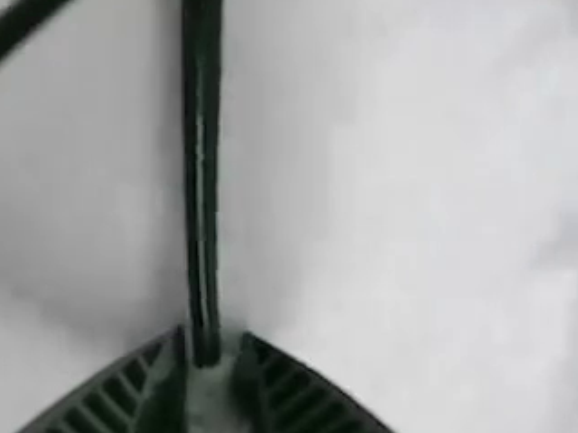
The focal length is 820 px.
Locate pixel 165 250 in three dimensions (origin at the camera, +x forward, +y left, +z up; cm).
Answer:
(12.1, 1.8, -0.5)

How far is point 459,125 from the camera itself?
0.12 m

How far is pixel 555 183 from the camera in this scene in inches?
4.87

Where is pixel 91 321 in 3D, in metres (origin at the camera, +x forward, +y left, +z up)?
(0.123, 0.030, -0.016)

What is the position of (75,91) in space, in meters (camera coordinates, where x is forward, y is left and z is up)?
(0.109, 0.029, 0.017)

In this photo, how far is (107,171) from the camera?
0.12 metres

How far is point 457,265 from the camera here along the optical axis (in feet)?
0.42

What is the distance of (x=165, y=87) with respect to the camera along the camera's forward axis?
111mm

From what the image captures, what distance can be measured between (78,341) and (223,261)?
1.00 inches

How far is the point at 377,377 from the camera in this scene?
13.5cm

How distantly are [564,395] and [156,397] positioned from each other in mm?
70

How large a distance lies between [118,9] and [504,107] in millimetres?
55

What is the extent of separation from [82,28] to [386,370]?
7.2 centimetres

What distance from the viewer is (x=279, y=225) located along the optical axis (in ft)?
0.40

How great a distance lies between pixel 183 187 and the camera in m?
0.12

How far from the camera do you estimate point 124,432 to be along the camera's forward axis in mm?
101

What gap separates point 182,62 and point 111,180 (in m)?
0.02
